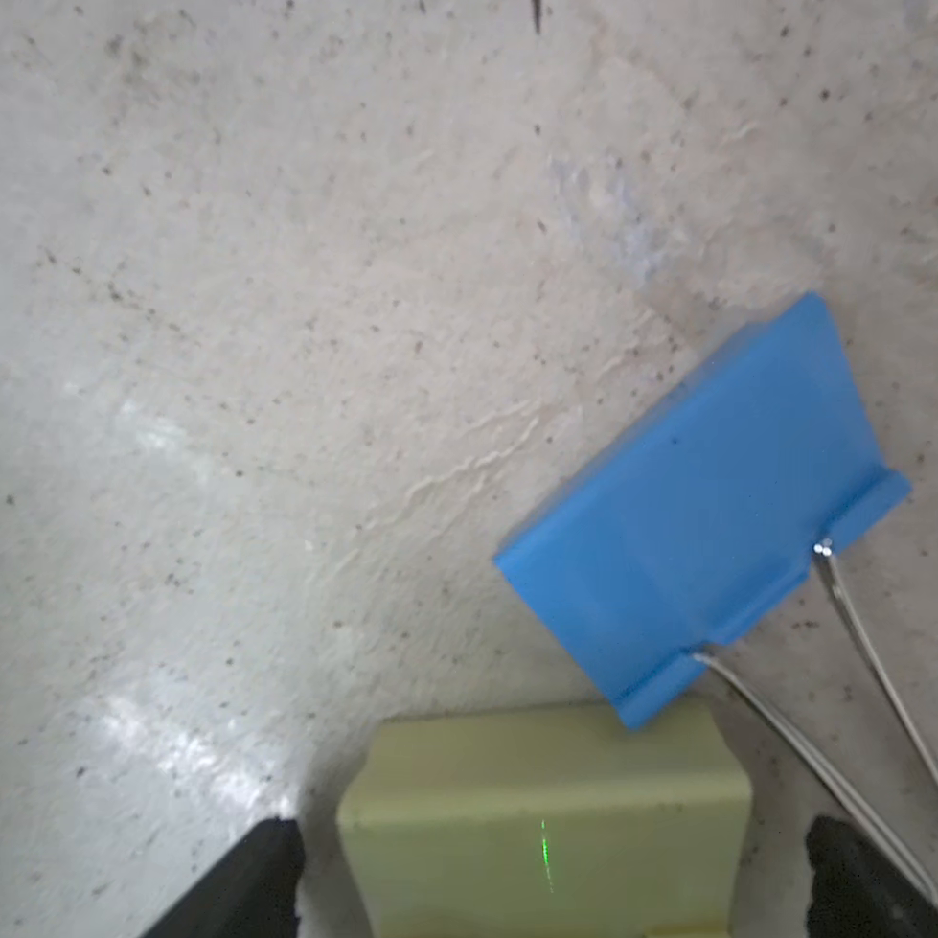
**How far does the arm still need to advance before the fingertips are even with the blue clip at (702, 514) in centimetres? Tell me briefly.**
The blue clip at (702, 514): 1.4 cm.

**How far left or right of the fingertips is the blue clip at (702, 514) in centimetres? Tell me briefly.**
About 1.9 cm right, I think.

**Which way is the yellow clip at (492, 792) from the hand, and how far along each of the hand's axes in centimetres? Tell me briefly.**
0.9 cm left, 1.8 cm up and 0.4 cm back from the fingertips.

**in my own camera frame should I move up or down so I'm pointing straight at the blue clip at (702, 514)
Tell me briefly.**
In the picture, up.

